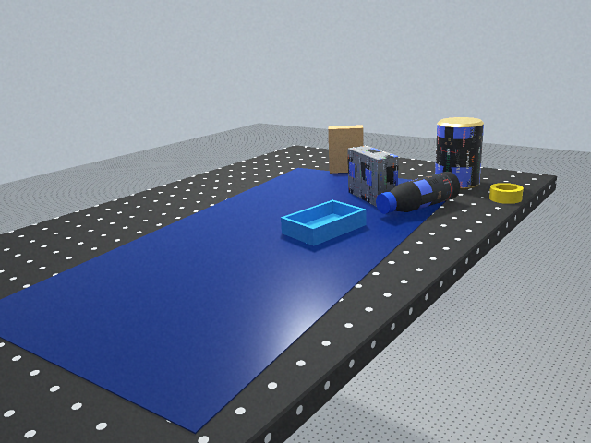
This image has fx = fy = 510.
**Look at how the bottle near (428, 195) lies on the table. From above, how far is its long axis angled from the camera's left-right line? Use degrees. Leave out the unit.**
33

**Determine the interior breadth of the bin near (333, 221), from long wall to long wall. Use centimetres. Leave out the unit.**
6

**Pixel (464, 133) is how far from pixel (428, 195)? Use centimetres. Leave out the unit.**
14

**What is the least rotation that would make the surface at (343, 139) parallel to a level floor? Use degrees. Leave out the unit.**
90

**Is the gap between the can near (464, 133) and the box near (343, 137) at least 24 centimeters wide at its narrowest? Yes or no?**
No.

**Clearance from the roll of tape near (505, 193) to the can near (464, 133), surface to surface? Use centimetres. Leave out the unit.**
4

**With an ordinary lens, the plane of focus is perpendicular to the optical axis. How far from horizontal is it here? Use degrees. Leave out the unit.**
70

